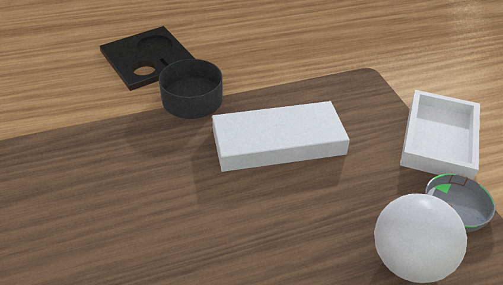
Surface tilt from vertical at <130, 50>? Approximately 90 degrees
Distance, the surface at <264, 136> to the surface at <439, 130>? Approximately 18.3cm
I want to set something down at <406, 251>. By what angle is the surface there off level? Approximately 63 degrees
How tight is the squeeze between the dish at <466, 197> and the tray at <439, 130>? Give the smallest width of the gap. Approximately 0.6cm
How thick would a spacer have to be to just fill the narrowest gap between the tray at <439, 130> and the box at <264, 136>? Approximately 5.2cm
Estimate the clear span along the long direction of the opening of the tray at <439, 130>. Approximately 8.7cm
